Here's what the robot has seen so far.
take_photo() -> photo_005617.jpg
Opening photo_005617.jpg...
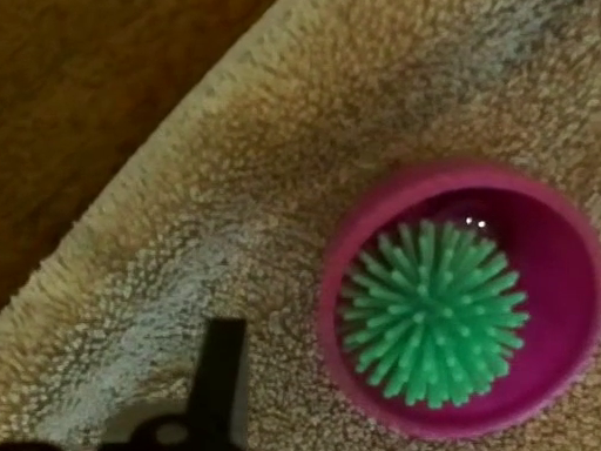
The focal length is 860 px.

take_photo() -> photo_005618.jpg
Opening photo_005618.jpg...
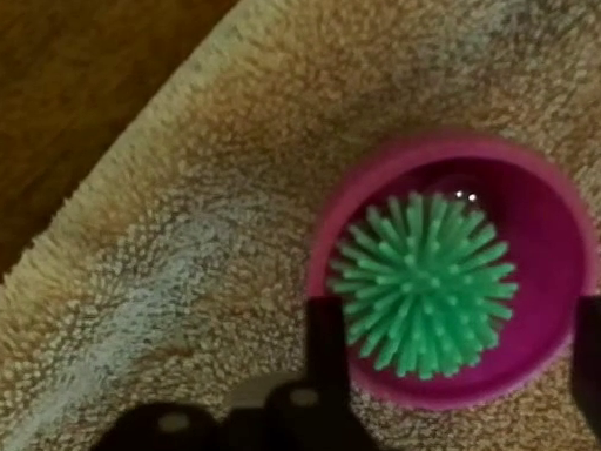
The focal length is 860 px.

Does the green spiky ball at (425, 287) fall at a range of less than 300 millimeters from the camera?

Yes.

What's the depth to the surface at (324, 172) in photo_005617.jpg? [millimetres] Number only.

187

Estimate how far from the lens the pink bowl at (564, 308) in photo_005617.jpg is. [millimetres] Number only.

176

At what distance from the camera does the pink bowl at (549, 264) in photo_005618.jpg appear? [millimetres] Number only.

174

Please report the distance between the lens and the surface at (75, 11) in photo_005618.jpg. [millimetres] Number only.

182

